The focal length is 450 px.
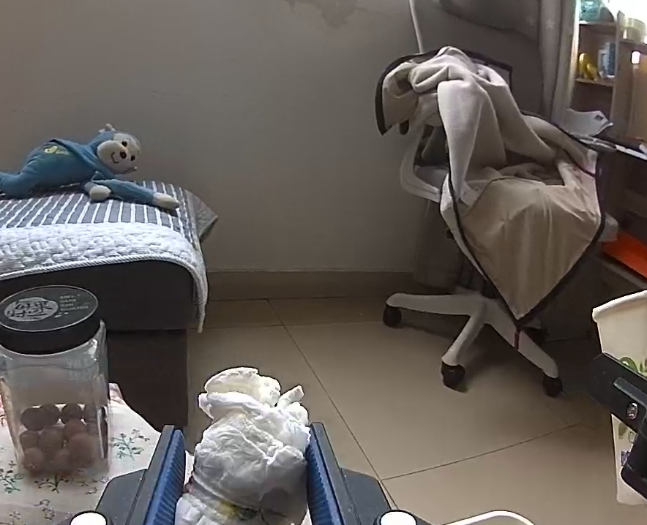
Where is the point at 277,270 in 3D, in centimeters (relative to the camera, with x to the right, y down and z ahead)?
(-14.0, 2.6, 138.4)

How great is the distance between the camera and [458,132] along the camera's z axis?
0.884 metres

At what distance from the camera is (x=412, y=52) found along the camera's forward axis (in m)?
1.301

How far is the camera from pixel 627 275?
1.264 m

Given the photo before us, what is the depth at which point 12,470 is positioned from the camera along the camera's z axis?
1.027ft

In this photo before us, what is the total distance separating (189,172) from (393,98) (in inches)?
22.54

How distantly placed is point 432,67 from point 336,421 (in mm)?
841

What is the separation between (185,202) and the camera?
0.910 meters

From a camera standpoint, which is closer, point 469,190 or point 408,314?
point 469,190

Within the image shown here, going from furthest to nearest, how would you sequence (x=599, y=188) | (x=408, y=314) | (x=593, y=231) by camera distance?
(x=408, y=314) > (x=599, y=188) > (x=593, y=231)

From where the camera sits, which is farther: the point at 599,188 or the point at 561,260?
the point at 599,188

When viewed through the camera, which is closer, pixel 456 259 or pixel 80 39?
pixel 80 39

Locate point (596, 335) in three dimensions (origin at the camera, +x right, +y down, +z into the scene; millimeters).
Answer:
(1103, 241, 1555)

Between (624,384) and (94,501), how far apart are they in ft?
1.263

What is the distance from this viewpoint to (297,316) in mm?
1299

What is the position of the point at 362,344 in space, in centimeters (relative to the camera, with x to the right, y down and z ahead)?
(10.8, 21.8, 120.3)

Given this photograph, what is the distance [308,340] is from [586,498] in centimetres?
80.5

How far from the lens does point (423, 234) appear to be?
1.526m

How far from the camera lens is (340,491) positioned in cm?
8.2

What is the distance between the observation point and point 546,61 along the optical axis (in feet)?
4.190

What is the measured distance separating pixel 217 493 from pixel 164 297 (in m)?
0.553

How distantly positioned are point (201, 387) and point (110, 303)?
381 millimetres

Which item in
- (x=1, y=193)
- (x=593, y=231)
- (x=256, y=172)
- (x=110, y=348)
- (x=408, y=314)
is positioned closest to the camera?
(x=110, y=348)
